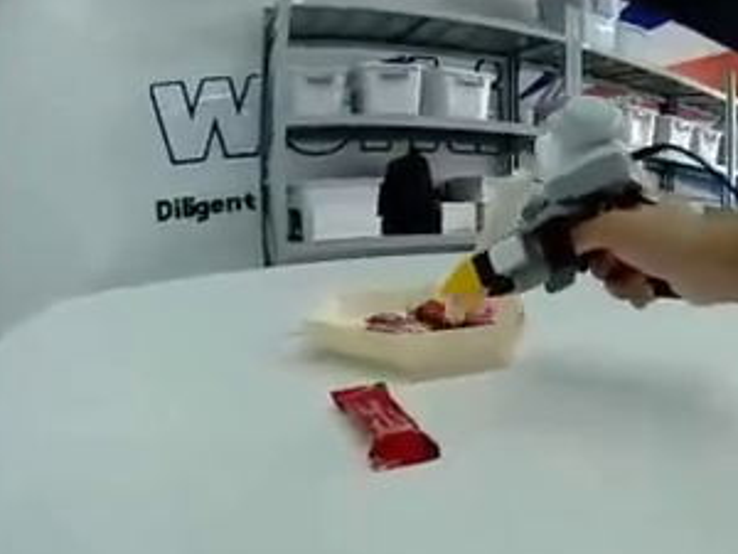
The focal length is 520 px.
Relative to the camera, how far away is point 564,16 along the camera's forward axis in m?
2.40

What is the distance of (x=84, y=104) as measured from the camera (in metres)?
2.23

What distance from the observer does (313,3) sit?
2.12 m

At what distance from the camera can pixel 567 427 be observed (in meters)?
0.32

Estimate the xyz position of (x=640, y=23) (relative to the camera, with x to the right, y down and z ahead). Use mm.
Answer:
(1573, -1707, 2686)

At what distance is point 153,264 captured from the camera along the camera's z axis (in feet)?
8.07

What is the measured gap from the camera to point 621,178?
337mm

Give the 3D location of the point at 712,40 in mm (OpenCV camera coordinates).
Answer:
(2550, -2091, 3206)

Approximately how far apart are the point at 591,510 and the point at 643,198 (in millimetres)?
238

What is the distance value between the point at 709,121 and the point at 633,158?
12.235 feet

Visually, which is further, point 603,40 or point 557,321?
point 603,40

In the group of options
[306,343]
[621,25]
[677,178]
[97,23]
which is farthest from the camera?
[677,178]

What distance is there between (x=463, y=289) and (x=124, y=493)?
0.31 metres

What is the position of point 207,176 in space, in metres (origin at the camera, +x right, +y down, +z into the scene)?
(-0.812, -0.530, 2.510)

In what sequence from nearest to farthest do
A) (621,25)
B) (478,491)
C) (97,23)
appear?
(478,491) → (97,23) → (621,25)

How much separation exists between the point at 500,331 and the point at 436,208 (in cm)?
249.6

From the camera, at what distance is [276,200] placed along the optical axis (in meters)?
2.35

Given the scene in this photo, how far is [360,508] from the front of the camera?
0.24m

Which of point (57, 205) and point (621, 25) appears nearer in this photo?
point (57, 205)

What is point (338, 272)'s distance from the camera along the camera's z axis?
41.29 inches

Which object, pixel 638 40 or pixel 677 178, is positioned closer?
pixel 638 40

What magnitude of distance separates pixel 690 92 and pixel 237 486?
3.58 meters

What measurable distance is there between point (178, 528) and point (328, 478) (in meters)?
0.09
